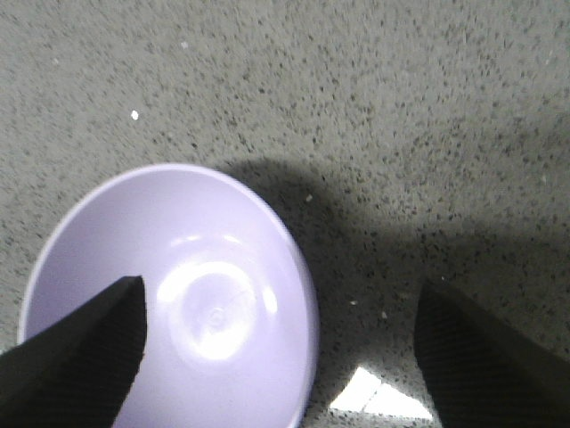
Of the pair the bowl @ (x=179, y=294) and the spot at pixel (x=529, y=149), the one farther out is the bowl @ (x=179, y=294).
Of the spot at pixel (x=500, y=155) and the spot at pixel (x=234, y=87), the more remote from the camera is the spot at pixel (x=234, y=87).
From the viewpoint of this photo, the spot at pixel (x=147, y=77) is twenty-seven centimetres away.
In this photo, of the spot at pixel (x=321, y=373) and the spot at pixel (x=142, y=115), the more distant one is the spot at pixel (x=142, y=115).
Going straight from the spot at pixel (x=142, y=115) to the bowl @ (x=179, y=294) covers eleven centimetres.
The depth of the spot at pixel (x=240, y=73) is twenty-four centimetres.
